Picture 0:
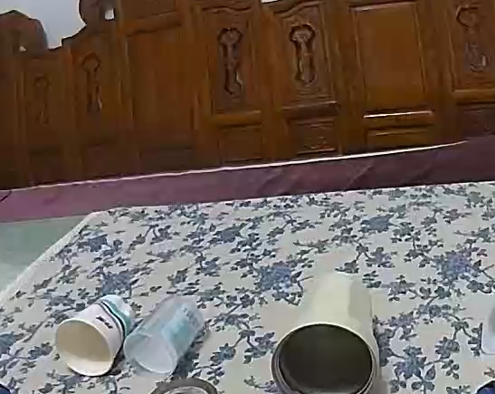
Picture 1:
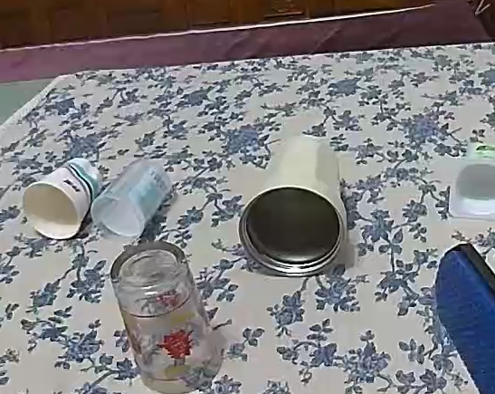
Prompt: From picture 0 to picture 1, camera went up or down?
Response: Down

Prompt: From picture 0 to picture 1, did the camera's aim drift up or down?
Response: Down

